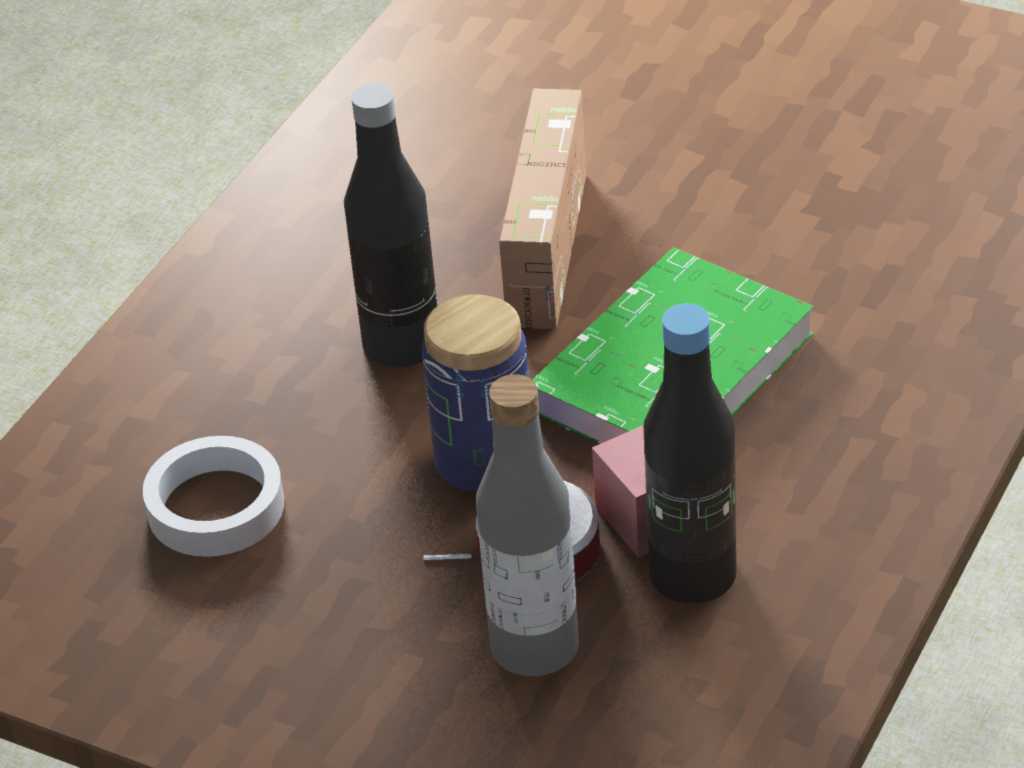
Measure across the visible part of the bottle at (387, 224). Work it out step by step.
Real span ≈ 5.9 cm
Endpoints: (347, 230), (427, 220)
Span in the image = √((427 - 347)² + (230 - 220)²) = 81 px
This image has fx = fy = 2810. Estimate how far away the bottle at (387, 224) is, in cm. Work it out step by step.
Distance from the camera = focal length · real span / span in the image = 2810 · 5.9 / 81 = 204.7 cm
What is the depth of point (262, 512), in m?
1.971
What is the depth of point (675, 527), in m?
1.866
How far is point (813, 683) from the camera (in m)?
1.852
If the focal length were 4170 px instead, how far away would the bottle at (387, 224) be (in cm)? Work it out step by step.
Distance from the camera = focal length · real span / span in the image = 4170 · 5.9 / 81 = 303.7 cm
